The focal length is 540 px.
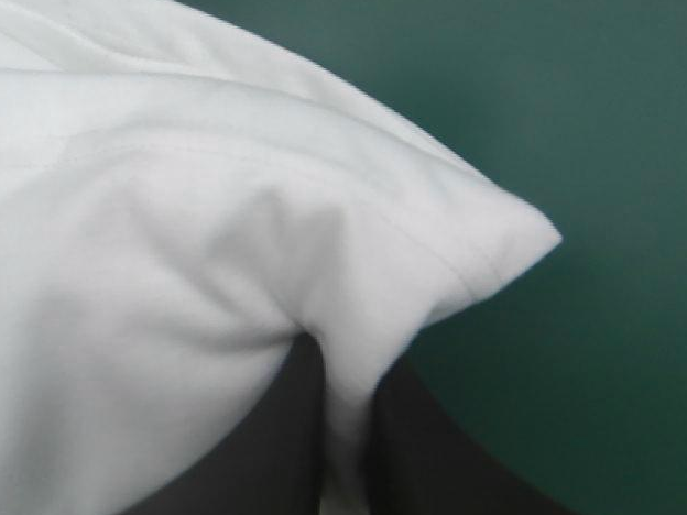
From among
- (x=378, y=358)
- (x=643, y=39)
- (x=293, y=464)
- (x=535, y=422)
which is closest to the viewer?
(x=293, y=464)

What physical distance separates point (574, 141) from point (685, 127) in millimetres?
27

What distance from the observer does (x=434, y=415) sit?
0.087 metres

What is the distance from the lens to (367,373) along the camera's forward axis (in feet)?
0.328

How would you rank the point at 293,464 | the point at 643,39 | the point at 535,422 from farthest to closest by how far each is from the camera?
the point at 535,422 → the point at 643,39 → the point at 293,464

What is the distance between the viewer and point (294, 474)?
0.072 m

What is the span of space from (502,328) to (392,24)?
9.1cm

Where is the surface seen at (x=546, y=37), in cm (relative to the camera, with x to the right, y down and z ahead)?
(5.2, -5.6, 13.9)

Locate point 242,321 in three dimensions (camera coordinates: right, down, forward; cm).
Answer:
(-2.2, 1.4, 12.0)

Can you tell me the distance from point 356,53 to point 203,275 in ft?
0.242

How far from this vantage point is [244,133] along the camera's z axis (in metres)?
0.117

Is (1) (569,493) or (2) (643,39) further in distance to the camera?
(1) (569,493)

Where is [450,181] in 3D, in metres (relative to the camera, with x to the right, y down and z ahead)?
(0.022, -0.016, 0.112)

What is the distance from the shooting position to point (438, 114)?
147 mm

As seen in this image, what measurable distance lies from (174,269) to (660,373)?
0.444 ft

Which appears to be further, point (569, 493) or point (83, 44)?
point (569, 493)

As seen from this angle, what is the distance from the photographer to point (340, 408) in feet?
0.346

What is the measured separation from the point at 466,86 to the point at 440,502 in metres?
0.111

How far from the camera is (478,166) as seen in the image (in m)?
0.149

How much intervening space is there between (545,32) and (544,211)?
0.154 ft

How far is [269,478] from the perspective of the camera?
0.069 m

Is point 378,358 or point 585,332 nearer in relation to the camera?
point 378,358

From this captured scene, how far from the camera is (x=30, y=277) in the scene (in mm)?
122
